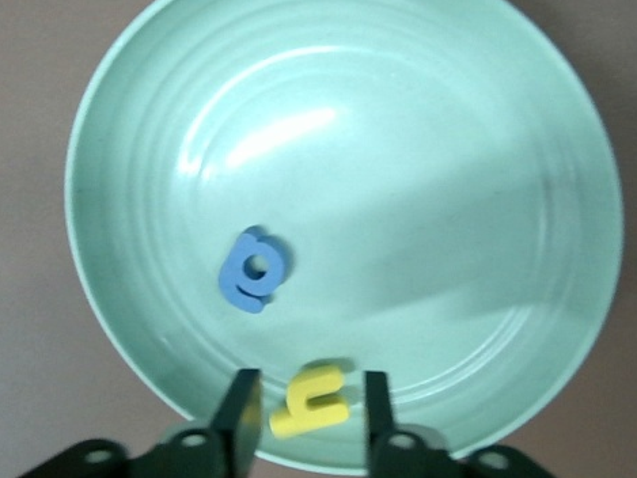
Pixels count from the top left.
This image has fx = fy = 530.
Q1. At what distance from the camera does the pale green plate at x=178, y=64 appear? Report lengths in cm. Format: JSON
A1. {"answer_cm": 18.9}

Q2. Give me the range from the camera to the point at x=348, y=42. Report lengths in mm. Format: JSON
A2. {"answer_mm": 180}

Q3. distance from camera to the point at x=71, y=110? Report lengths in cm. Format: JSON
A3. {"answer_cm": 21.9}

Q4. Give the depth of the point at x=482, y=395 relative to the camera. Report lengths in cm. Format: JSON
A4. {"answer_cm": 20.6}

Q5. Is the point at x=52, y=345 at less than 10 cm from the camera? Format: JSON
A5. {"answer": false}

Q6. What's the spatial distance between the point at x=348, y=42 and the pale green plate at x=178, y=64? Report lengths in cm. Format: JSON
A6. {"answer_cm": 6.2}

